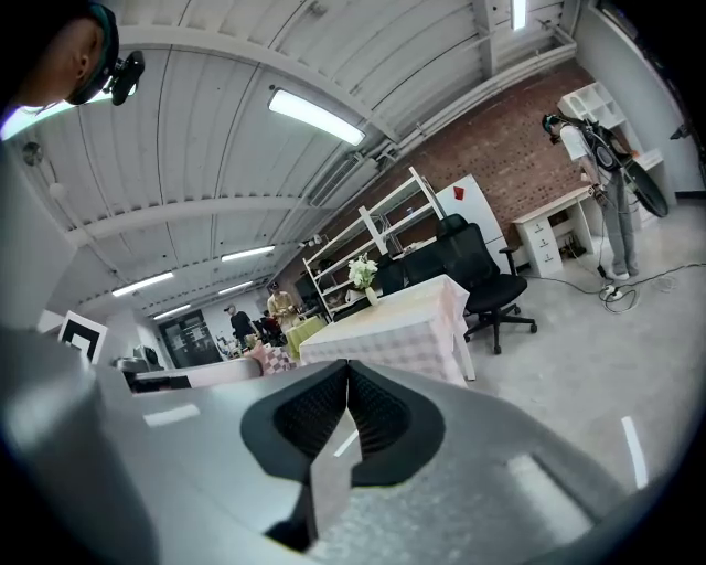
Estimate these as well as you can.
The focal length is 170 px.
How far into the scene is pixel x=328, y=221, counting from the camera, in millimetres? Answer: 3832 millimetres
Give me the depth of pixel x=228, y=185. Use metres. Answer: 1.827 metres
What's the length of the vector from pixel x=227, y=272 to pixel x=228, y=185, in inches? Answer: 128.9 inches
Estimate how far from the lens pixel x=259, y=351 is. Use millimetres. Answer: 1236 millimetres
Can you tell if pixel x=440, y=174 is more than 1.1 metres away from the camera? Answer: Yes
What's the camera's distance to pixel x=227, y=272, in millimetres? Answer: 4263 millimetres
